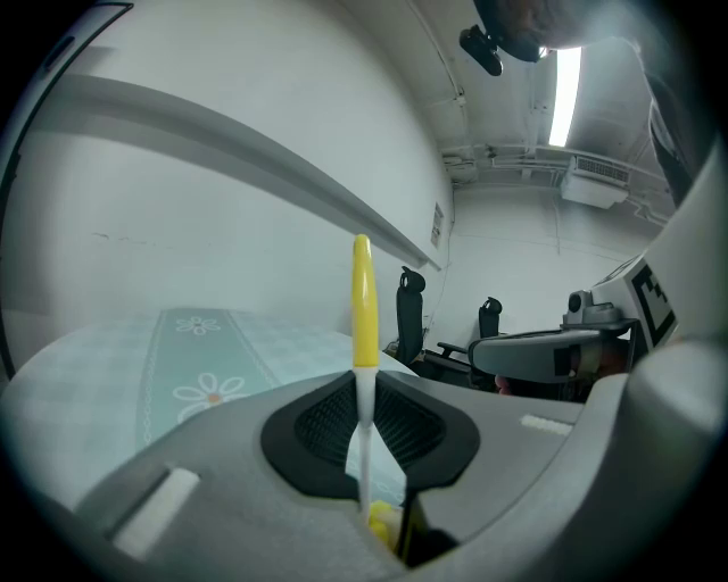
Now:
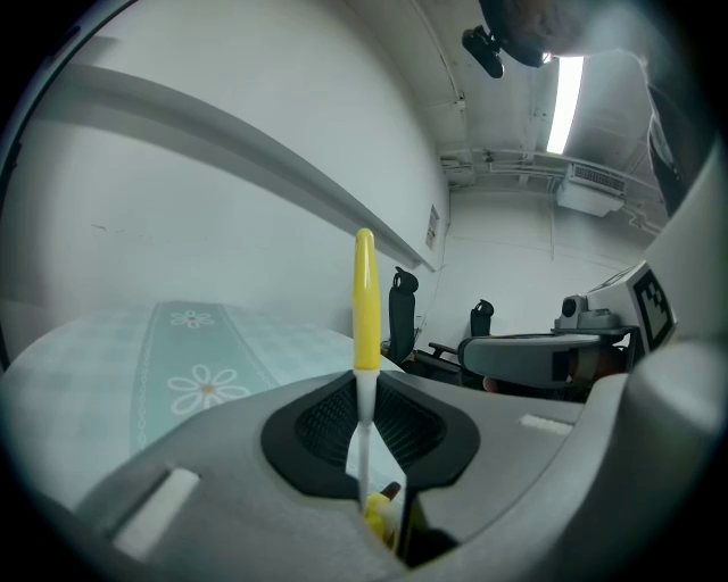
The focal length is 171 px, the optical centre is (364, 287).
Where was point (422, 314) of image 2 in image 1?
[430, 313]
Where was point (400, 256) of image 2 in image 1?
[406, 255]
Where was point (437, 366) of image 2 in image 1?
[446, 366]
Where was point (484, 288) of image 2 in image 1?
[490, 284]
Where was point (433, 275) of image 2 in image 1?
[440, 274]
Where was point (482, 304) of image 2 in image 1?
[490, 301]
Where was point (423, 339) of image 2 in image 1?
[432, 339]
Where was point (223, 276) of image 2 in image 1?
[228, 281]
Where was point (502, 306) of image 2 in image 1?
[509, 302]
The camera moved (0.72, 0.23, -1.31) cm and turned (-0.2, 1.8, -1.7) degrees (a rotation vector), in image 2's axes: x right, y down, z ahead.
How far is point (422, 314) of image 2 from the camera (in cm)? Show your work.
Match in image 1: (430, 313)
Lens distortion: small
Without the rotation = (430, 313) rotated by (0.2, -1.8, 1.7) degrees = (423, 314)
Shift in x = 423 − 422 = 1 px, too small to triangulate
Estimated depth ≈ 276.7 cm
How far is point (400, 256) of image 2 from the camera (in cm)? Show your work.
Match in image 1: (406, 255)
Lens distortion: small
Without the rotation = (406, 255) rotated by (0.2, -1.8, 1.7) degrees = (401, 256)
Shift in x = 401 − 400 = 1 px, too small to triangulate
Estimated depth ≈ 203.6 cm
